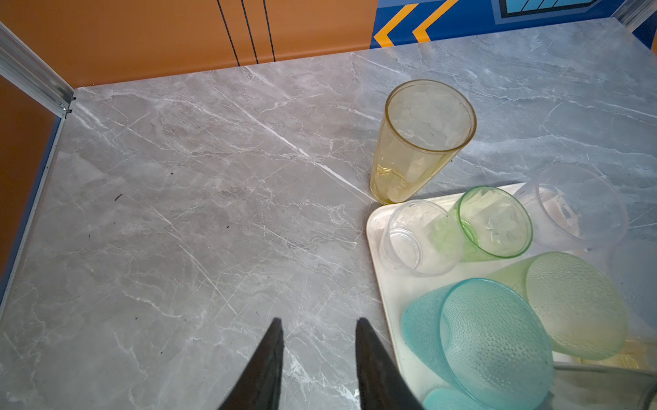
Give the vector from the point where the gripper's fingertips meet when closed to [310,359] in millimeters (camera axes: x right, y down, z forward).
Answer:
(-11, 116, 165)

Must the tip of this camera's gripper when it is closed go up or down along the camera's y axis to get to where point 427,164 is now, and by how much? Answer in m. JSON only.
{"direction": "up", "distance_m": 0.083}

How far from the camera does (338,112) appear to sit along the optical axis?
0.40m

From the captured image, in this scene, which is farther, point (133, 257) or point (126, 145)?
point (126, 145)

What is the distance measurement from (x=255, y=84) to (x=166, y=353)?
40.2 centimetres

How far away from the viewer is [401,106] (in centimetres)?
23.8

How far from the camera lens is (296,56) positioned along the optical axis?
475mm

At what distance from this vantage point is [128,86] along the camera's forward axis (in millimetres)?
425

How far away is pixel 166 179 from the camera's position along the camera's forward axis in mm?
349

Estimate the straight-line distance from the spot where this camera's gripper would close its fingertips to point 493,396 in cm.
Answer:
14.6

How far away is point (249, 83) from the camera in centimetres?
42.6

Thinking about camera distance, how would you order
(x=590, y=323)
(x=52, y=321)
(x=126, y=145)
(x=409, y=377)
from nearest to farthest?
(x=590, y=323), (x=409, y=377), (x=52, y=321), (x=126, y=145)

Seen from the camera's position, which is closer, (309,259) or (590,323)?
(590,323)

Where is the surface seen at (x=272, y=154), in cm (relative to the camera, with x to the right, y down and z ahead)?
(-7.5, -6.9, 36.6)

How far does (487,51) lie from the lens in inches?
18.04

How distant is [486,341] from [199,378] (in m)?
0.28

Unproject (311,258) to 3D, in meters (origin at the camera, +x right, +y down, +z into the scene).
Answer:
(-0.011, 0.071, 0.303)

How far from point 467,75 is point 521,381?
457 mm

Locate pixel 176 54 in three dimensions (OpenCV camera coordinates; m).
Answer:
(-0.270, -0.257, 0.433)

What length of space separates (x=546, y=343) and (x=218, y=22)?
56.4 cm

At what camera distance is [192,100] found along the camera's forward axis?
1.345 ft

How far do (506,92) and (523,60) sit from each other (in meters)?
0.10

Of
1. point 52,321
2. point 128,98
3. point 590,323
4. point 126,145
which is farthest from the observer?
point 128,98

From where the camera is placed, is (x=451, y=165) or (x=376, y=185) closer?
(x=376, y=185)

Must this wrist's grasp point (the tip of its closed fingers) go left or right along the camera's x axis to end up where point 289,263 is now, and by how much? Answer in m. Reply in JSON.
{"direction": "left", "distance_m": 0.040}

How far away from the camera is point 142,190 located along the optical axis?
0.34 meters

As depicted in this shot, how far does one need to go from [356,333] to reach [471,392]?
0.13 meters
